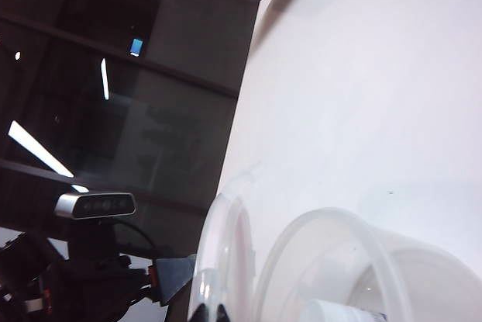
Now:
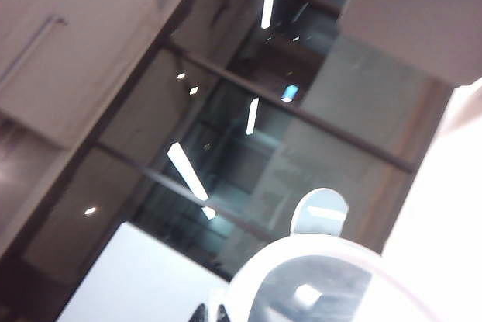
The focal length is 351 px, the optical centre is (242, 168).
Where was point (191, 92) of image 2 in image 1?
[16, 59]
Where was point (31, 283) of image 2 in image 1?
out of view
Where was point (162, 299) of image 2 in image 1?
hidden
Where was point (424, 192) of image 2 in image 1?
[244, 106]
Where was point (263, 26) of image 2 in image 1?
out of view
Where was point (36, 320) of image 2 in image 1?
out of view
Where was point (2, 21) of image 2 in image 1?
out of view
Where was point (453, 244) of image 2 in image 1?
[262, 141]
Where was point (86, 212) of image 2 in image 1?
out of view
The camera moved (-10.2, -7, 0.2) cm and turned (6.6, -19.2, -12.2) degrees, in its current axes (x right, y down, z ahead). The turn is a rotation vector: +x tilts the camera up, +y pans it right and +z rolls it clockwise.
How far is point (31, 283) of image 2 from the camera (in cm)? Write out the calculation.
In image 1: out of view, so can't triangulate
Estimated depth ≈ 251.4 cm
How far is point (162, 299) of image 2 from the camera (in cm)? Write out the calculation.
In image 1: hidden, so can't triangulate
Estimated depth ≈ 132.3 cm
